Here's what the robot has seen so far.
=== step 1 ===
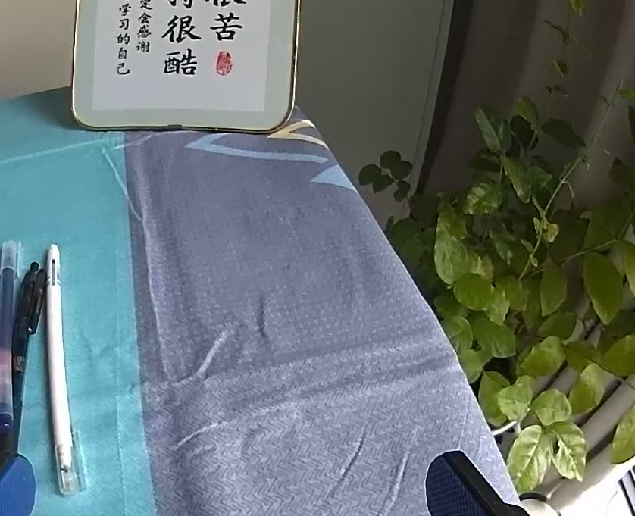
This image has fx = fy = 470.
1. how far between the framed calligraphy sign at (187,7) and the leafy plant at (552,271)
approx 0.459 m
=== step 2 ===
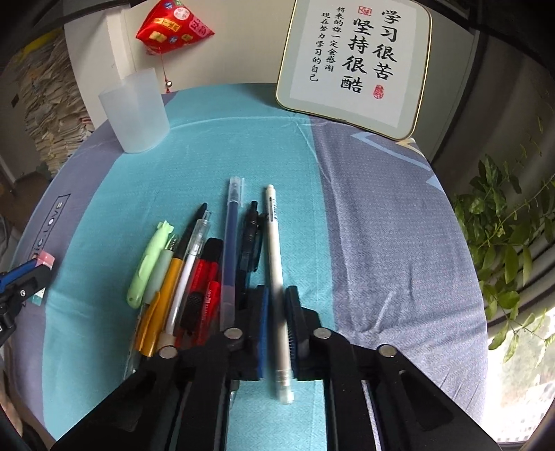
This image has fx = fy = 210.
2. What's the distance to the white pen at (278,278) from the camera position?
The depth is 0.130 m.
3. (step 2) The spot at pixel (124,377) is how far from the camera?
Approximately 0.089 m.
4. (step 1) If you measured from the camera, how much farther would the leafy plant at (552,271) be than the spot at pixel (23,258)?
That's about 0.252 m.
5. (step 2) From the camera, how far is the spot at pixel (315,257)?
0.143 m or so.
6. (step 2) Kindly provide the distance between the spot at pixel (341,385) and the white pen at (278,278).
It comes to 0.083 m.
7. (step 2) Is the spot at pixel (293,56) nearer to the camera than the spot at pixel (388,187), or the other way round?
The spot at pixel (388,187), it seems.
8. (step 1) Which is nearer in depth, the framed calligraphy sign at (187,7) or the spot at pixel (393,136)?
The framed calligraphy sign at (187,7) is closest.
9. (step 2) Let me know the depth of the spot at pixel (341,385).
Its depth is about 0.052 m.
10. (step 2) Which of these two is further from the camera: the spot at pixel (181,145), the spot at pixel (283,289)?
Looks like the spot at pixel (181,145).
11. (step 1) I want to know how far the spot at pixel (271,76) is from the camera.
0.362 m from the camera.
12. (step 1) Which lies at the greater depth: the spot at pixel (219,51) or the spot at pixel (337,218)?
The spot at pixel (219,51) is the farther one.
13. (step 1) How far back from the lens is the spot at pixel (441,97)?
Estimated at 0.868 m.
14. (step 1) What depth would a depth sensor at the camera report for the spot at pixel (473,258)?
It's roughly 0.474 m from the lens.
